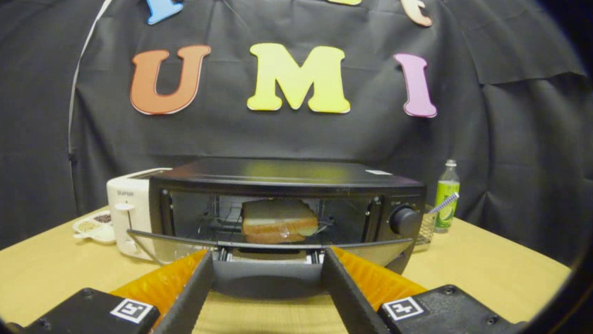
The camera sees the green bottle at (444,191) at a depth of 18.6 inches.
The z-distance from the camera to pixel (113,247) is 11.8 inches.
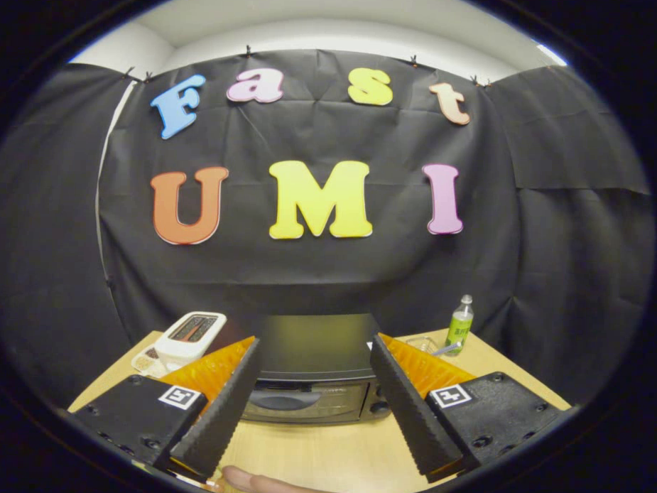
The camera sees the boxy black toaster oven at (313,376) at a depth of 10.8 inches.
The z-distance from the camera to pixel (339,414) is 11.1 inches.
